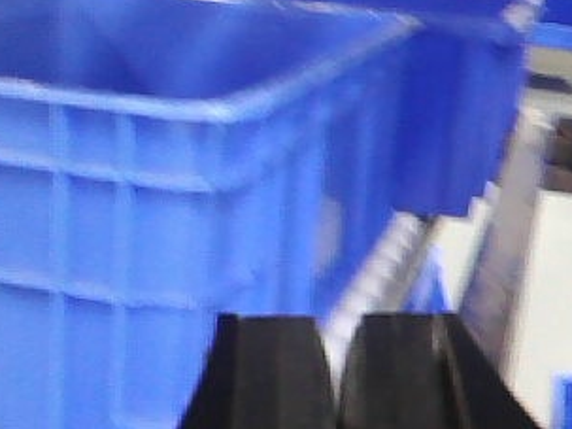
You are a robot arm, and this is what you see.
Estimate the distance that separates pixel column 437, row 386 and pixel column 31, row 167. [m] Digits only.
0.297
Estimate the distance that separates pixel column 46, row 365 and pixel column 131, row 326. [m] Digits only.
0.047
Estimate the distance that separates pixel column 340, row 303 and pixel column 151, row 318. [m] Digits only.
0.245
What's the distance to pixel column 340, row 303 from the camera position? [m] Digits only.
0.613
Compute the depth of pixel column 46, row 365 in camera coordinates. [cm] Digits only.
40.7
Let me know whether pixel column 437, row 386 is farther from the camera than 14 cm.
nope
